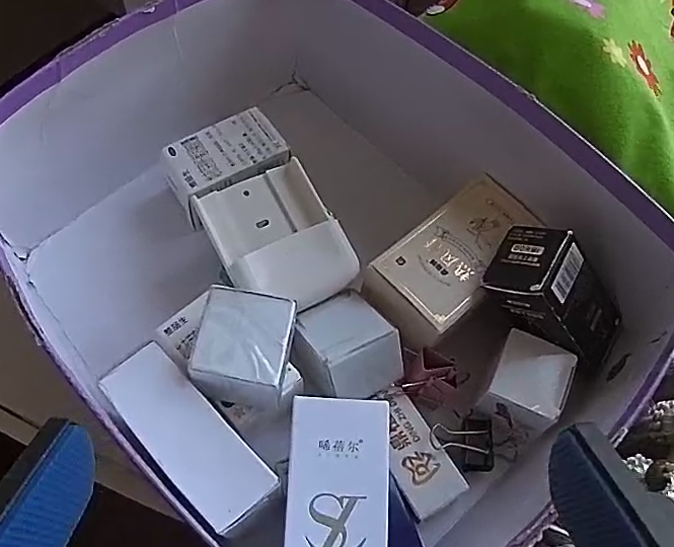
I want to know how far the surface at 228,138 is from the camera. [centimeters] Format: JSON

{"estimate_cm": 36.3}

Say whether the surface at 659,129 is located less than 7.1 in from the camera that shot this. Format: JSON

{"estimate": false}

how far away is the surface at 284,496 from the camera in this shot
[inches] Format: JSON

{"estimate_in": 10.3}

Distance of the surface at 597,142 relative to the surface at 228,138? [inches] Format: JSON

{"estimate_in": 8.3}

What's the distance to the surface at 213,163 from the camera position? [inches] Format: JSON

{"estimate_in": 13.9}

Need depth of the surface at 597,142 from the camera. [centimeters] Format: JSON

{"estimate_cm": 29.5}

